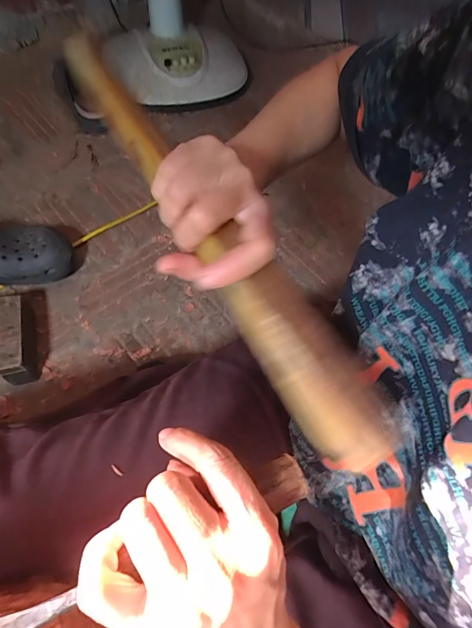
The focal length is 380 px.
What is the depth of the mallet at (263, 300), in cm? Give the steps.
Edges: (81, 34), (360, 469)
Real size ≈ 32.5 cm
Apparent size = √((360 − 81)² + (469 − 34)²) = 517 px
Depth = focal length × real size / apparent size = 380 × 32.5 / 517 = 23.9 cm
